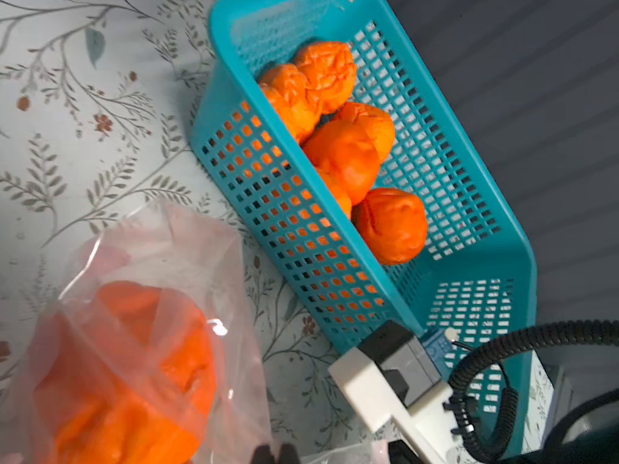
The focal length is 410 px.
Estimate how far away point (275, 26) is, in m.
0.32
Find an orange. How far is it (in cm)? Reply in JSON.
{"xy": [339, 148], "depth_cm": 34.5}
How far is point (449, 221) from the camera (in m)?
0.47
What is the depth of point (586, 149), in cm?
57.8
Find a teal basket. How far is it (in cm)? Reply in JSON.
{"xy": [465, 288], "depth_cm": 45.2}
